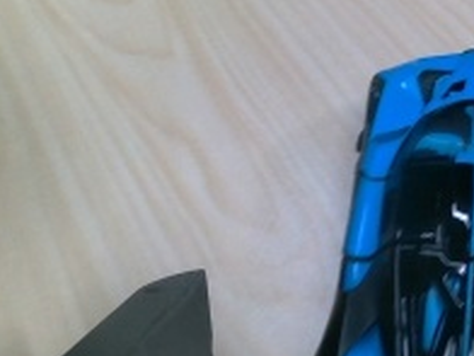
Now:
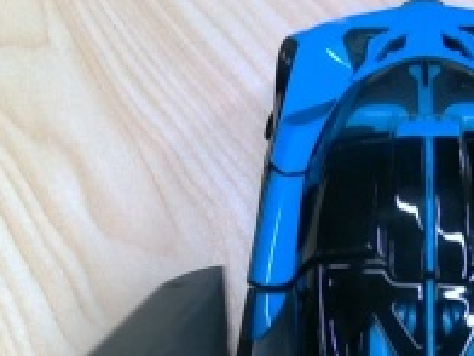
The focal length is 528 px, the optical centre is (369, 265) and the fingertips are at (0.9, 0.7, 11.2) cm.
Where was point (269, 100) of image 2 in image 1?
[354, 119]
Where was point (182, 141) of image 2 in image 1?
[281, 144]
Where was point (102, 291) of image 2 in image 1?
[220, 254]
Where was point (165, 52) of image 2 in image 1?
[266, 69]
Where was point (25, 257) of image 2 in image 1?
[161, 224]
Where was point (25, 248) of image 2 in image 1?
[161, 217]
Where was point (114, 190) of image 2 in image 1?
[228, 177]
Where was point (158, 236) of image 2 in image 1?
[263, 215]
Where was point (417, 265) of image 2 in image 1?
[464, 251]
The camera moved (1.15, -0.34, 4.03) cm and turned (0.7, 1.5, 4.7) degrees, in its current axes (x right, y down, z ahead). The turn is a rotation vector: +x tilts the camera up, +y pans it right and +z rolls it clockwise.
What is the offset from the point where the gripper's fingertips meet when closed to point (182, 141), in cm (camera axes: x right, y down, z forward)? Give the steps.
Match in image 1: (281, 144)
Lens distortion: small
Without the rotation = (281, 144) rotated by (-0.7, -1.5, -4.7) degrees = (258, 158)
Parallax in x = 258 − 182 = 76 px
Pixels from centre = 258 − 369 = -111 px
Depth = (focal length × move right − pixels from centre × move ahead) ÷ parallax = (528 × 1.15 − (-111) × 4.03) ÷ 76 = (607.2 − (-447.33)) ÷ 76 = 1054.53 ÷ 76 = 13.9 cm
Right of the camera = (x − centre x) × depth ÷ focal length = (182 − 369) × 13.9 ÷ 528 = -4.9 cm
Down from the camera = (y − centre y) × depth ÷ focal length = (141 − 265) × 13.9 ÷ 528 = -3.3 cm
Offset = (right, down, depth) − fingertips = (-4.9, -3.3, 13.9) − (0.9, 0.7, 11.2) = (-5.8, -4.0, 2.7) cm
Is that point where the fingertips would close? no
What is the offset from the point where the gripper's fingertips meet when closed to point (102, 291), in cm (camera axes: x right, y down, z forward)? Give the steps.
Match in image 1: (220, 254)
Lens distortion: small
Without the rotation = (220, 254) rotated by (-0.7, -1.5, -4.7) degrees = (205, 273)
Parallax in x = 205 − 102 = 103 px
Pixels from centre = 205 − 369 = -164 px
Depth = (focal length × move right − pixels from centre × move ahead) ÷ parallax = (528 × 1.15 − (-164) × 4.03) ÷ 103 = (607.2 − (-660.92)) ÷ 103 = 1268.12 ÷ 103 = 12.3 cm
Right of the camera = (x − centre x) × depth ÷ focal length = (102 − 369) × 12.3 ÷ 528 = -6.2 cm
Down from the camera = (y − centre y) × depth ÷ focal length = (291 − 265) × 12.3 ÷ 528 = 0.6 cm
Offset = (right, down, depth) − fingertips = (-6.2, 0.6, 12.3) − (0.9, 0.7, 11.2) = (-7.1, -0.1, 1.1) cm
Is that point where the fingertips would close? no
